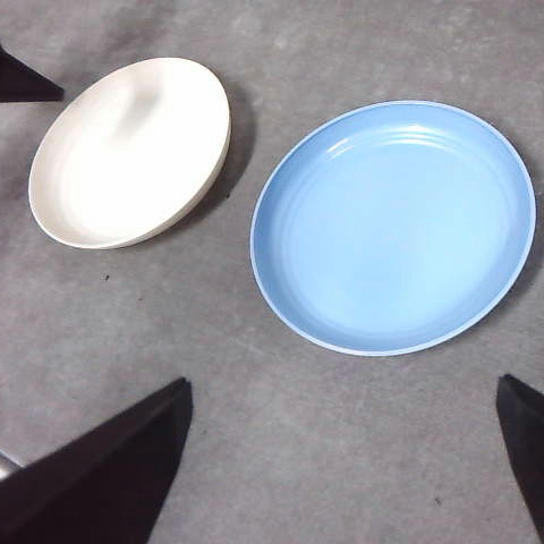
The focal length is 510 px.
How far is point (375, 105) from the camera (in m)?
0.40
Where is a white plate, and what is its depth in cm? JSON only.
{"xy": [135, 150], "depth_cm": 47.8}
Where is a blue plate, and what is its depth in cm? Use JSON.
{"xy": [392, 232], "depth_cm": 37.1}
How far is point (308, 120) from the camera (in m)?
0.45
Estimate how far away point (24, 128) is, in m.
0.55
